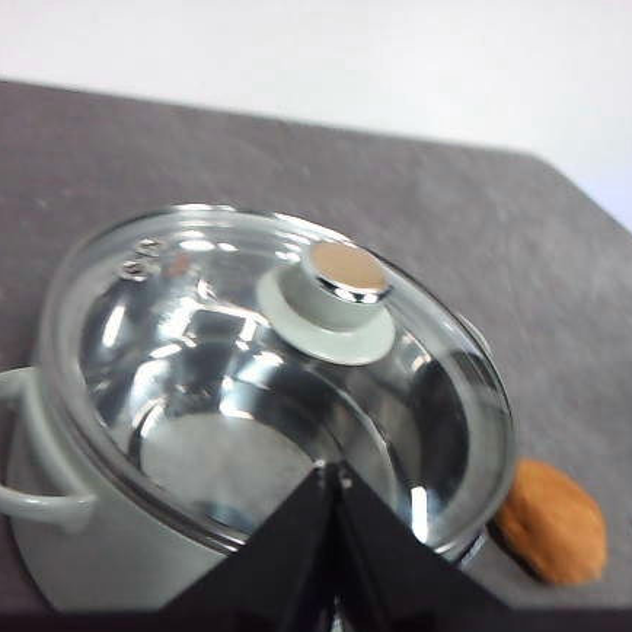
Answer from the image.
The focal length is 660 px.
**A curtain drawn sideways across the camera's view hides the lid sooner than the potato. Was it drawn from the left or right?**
Left.

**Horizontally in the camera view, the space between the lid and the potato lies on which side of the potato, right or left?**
Left.

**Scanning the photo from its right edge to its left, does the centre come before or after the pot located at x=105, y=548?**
Before.

